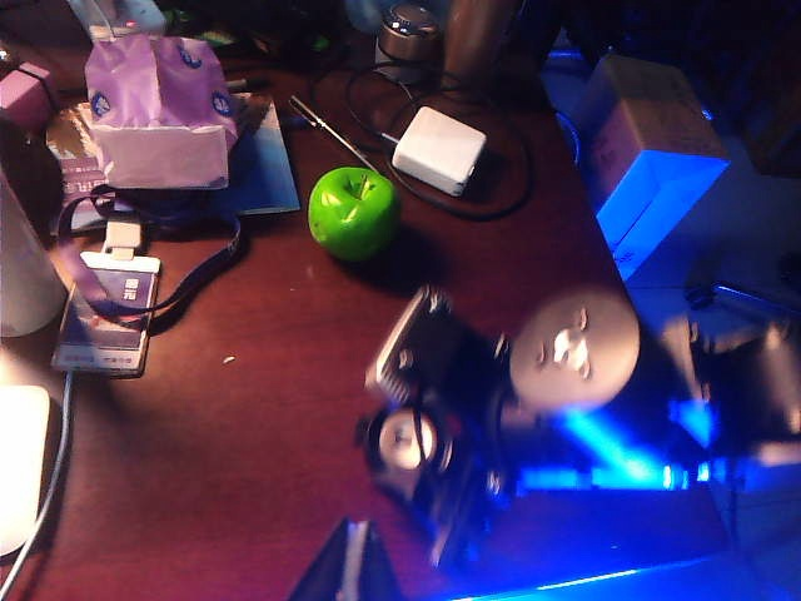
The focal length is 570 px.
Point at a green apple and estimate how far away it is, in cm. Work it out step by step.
Position in the image: (353, 213)
Edge pixels: (354, 167), (354, 262)
Size in pixels = 262 - 167 = 95 px
Physical size ≈ 8.2 cm
Distance = focal length * physical size / size in pixels = 570 * 8.2 / 95 = 49.2 cm
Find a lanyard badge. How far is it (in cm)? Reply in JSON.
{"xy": [107, 314], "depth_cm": 44.0}
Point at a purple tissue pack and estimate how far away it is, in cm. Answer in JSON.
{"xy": [157, 113], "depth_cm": 44.2}
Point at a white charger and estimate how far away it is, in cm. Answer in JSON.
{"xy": [438, 149], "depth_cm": 57.6}
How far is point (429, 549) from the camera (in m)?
0.403
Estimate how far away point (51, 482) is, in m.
0.375
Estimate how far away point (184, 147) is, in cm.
45.8
